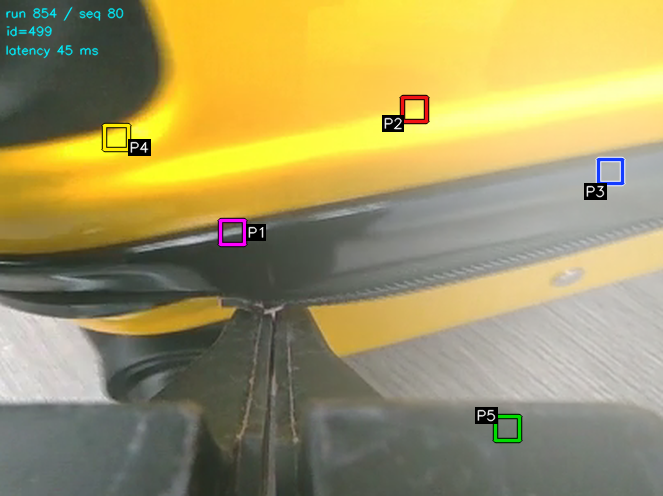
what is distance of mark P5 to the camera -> 1.5 inches.
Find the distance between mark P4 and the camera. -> 3.9 inches.
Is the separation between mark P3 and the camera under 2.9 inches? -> No.
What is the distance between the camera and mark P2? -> 4.2 inches.
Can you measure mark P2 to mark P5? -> 3.0 inches.
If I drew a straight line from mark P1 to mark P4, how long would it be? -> 1.0 inches.
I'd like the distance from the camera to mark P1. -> 4.3 inches.
